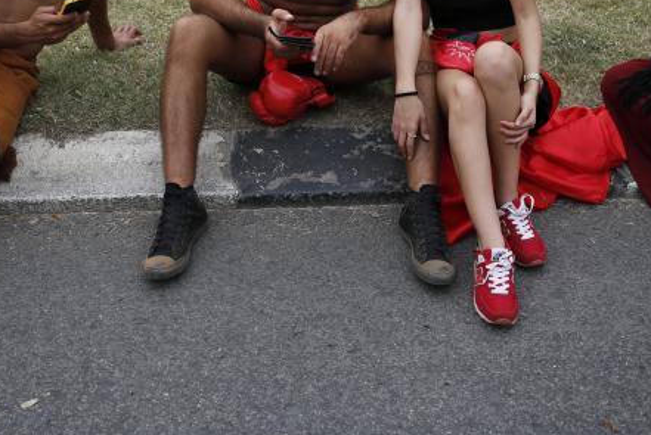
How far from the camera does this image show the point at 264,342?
2646 mm

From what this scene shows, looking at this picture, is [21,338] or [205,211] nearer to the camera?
[21,338]

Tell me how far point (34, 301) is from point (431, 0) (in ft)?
6.12

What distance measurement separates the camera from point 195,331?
8.81 ft

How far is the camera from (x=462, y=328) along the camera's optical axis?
2711 mm

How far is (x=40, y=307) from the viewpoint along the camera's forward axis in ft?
9.11

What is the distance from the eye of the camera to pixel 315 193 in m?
3.27

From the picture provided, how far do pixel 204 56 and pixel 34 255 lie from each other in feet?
3.26

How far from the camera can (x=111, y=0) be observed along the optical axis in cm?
471

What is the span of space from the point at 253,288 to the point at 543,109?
1.37 metres

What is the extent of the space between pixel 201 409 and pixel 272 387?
0.71ft

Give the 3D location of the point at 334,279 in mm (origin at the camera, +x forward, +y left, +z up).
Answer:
(2911, -30, -213)

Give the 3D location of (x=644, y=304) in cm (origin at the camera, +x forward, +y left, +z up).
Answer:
(279, -105, -28)

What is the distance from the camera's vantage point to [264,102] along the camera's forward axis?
3.51 m

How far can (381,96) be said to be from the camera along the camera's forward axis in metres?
3.85

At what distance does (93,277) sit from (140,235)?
28 cm

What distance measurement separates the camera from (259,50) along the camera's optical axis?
3.53m

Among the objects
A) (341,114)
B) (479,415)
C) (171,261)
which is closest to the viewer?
(479,415)

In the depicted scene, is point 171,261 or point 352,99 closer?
point 171,261

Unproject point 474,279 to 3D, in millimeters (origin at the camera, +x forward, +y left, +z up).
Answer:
(2892, -511, -210)

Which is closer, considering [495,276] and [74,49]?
[495,276]

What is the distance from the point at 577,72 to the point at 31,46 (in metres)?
2.52

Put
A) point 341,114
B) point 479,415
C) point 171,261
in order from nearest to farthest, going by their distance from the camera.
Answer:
1. point 479,415
2. point 171,261
3. point 341,114
